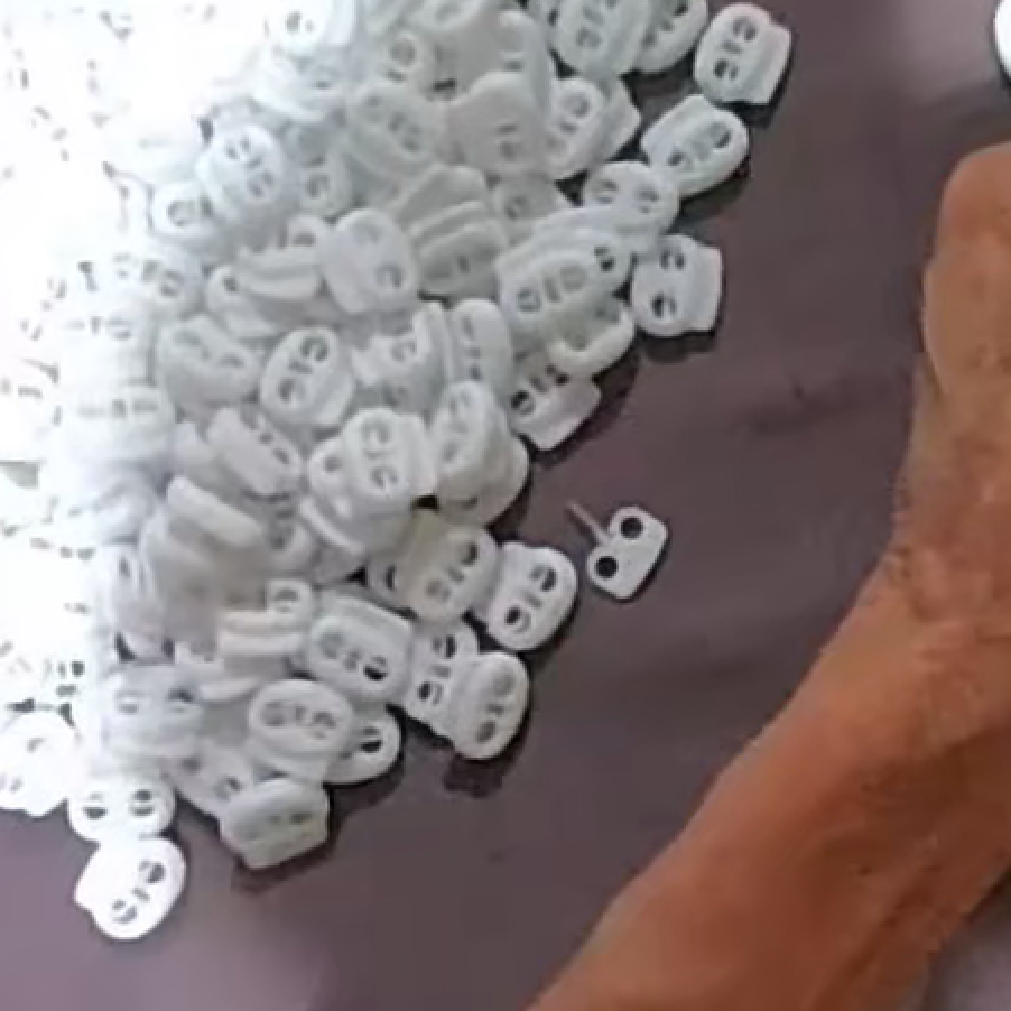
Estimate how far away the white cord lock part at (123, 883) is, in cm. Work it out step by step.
Edge pixels: (74, 888), (184, 887)
Physical size: about 2.3 cm
Size in pixels = sqrt((184 - 74)^2 + (888 - 887)^2) = 110 px
Focal length: about 1650 px
Depth = focal length * physical size / size in pixels = 1650 * 2.3 / 110 = 34.5 cm
